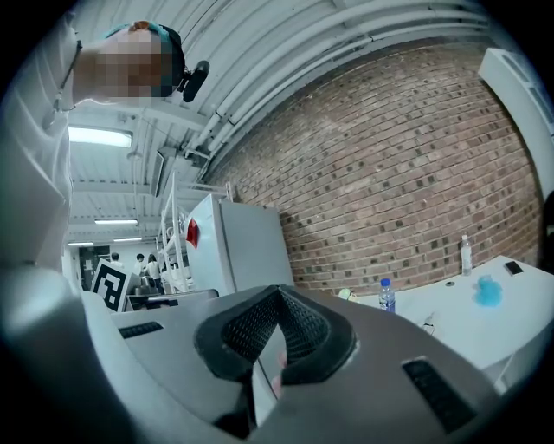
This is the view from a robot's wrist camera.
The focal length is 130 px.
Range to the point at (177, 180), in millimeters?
936mm.

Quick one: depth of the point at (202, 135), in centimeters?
115.1cm.

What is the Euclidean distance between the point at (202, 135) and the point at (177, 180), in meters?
0.625m.

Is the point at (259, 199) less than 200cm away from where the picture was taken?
Yes.

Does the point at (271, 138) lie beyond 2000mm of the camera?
No.

